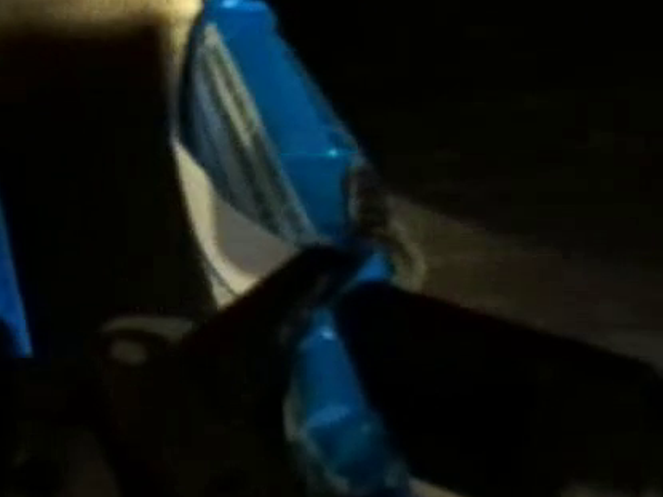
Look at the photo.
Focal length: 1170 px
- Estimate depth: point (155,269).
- Its depth is about 26 centimeters.
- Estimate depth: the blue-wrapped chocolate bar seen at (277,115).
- Its depth is about 17 centimeters.
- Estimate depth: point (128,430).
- Its depth is about 11 centimeters.
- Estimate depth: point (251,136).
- Its depth is about 18 centimeters.
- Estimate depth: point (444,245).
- Its depth is about 24 centimeters.
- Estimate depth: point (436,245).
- Its depth is about 24 centimeters.
